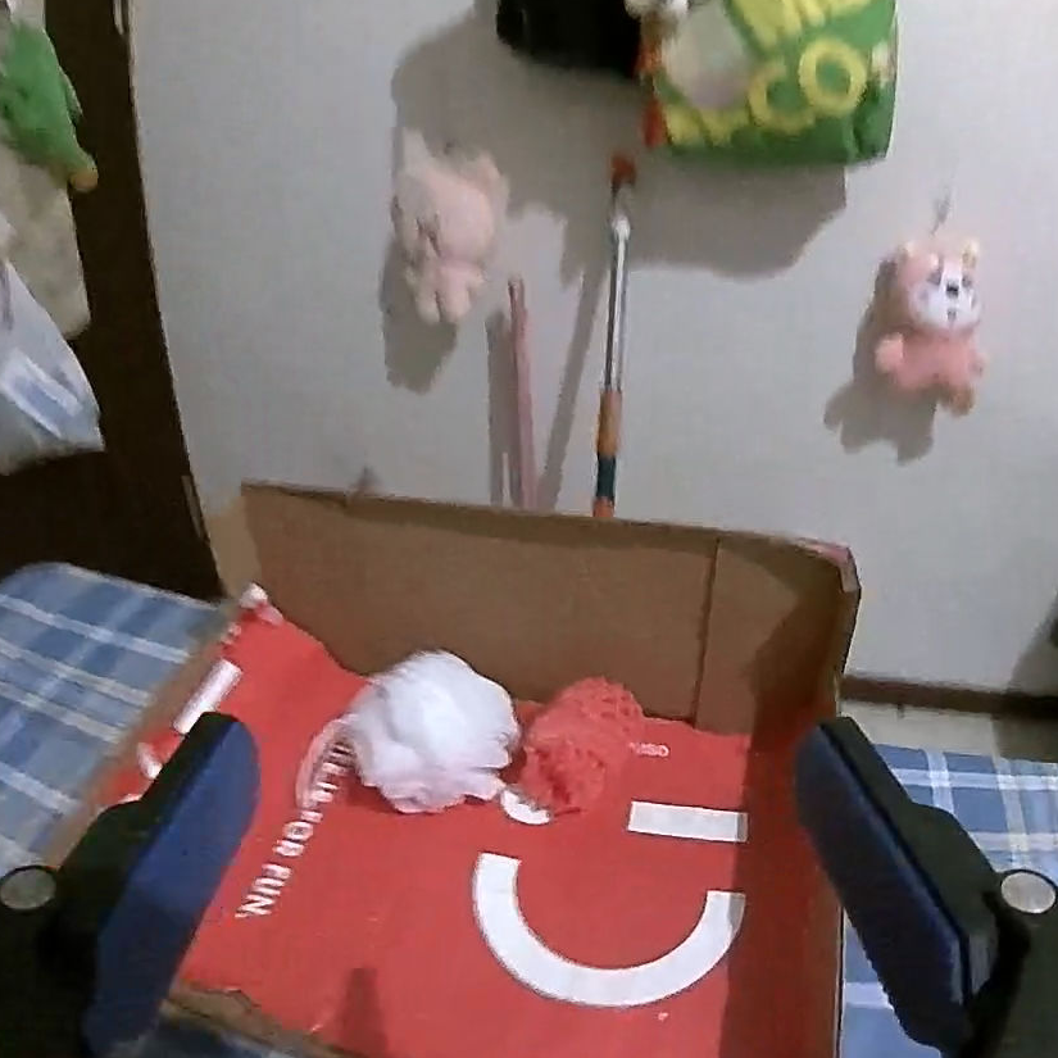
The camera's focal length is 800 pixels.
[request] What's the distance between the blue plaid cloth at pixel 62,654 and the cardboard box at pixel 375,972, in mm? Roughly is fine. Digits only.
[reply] 371
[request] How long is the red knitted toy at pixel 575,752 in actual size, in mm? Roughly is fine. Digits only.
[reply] 79
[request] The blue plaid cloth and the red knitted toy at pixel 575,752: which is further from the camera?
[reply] blue plaid cloth
